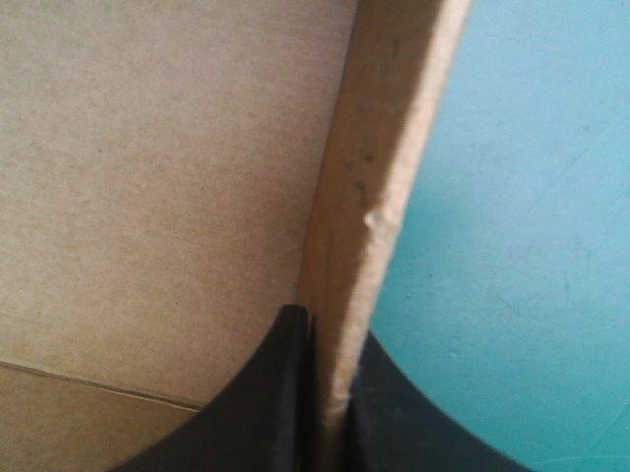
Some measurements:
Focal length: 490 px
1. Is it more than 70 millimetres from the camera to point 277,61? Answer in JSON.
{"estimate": true}
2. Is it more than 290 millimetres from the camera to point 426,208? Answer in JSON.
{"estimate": false}
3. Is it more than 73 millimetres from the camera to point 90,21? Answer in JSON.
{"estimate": true}
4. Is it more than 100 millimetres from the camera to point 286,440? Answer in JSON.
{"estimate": false}
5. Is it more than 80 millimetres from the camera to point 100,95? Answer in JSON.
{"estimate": true}
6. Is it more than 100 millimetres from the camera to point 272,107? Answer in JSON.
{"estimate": true}
